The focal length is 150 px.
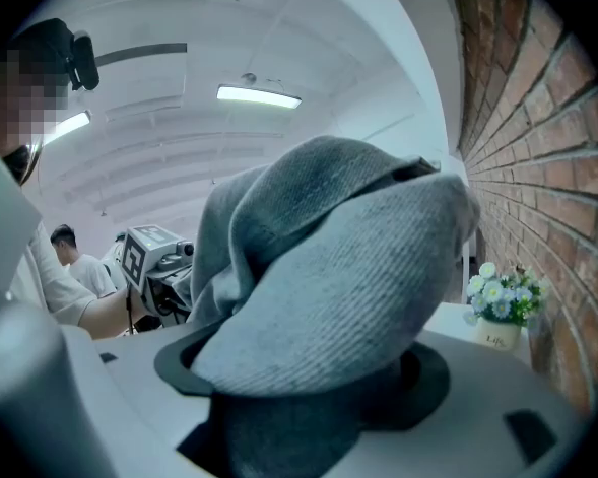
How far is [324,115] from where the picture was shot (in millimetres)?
2491

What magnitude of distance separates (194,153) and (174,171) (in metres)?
0.698

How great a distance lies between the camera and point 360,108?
1.991 metres

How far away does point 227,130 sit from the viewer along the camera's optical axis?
249.2cm

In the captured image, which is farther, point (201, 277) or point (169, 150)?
point (169, 150)

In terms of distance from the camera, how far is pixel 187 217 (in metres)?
3.788

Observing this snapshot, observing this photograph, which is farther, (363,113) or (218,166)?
(218,166)

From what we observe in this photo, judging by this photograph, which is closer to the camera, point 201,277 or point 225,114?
point 201,277

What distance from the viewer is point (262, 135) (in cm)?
313.2

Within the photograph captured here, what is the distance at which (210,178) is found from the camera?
393.1 centimetres

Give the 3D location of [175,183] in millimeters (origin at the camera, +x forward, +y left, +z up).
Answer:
(3201, 3182, 1464)

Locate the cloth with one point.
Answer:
(335,280)

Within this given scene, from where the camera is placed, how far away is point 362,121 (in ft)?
6.784

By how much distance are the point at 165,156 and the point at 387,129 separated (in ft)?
13.450

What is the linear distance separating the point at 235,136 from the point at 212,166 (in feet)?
3.834

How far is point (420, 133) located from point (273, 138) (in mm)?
3197

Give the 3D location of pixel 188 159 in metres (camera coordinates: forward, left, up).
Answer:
(2.817, 2.495, 1.814)

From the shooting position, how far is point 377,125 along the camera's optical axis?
6.386 feet
